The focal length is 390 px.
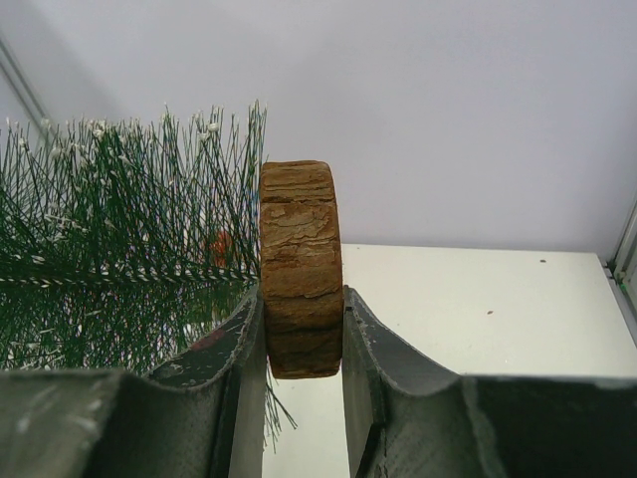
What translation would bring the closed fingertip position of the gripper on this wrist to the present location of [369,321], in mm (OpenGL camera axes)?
(18, -1, 42)

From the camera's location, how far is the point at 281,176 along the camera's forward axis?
134 millimetres

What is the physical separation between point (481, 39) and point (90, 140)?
0.60m

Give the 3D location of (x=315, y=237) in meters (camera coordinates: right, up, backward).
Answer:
(-0.001, 0.002, -0.126)

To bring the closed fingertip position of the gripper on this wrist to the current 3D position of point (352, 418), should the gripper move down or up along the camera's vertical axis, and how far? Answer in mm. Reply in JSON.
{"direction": "down", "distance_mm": 26}

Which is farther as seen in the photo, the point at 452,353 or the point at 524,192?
the point at 524,192

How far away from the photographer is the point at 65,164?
15.4 centimetres

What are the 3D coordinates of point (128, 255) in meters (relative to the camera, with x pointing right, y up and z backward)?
(-0.079, -0.005, -0.161)

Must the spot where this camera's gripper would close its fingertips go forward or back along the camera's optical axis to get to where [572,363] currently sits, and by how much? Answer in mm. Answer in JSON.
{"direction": "forward", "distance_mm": 416}

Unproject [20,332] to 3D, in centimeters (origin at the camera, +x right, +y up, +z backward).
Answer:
(-12.6, -3.8, -16.3)

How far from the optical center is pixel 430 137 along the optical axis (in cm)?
68.8

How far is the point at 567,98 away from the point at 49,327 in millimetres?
706

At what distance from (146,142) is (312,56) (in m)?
0.57

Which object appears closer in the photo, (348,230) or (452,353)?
(452,353)

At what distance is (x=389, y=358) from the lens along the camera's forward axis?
0.08 meters

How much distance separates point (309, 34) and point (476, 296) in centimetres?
53.3

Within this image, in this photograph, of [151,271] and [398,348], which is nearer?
[398,348]

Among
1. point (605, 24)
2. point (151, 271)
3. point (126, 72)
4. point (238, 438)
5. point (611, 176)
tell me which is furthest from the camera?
point (126, 72)

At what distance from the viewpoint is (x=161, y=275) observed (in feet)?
0.54

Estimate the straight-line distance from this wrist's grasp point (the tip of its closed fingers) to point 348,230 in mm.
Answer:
719

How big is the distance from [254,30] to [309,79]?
0.12 m

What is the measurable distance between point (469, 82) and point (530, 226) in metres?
0.31

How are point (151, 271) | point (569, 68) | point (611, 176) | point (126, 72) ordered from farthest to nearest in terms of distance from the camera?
point (126, 72), point (611, 176), point (569, 68), point (151, 271)

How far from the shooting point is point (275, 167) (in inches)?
5.36

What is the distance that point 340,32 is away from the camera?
0.62 metres

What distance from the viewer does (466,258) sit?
778 mm

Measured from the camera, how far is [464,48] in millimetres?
589
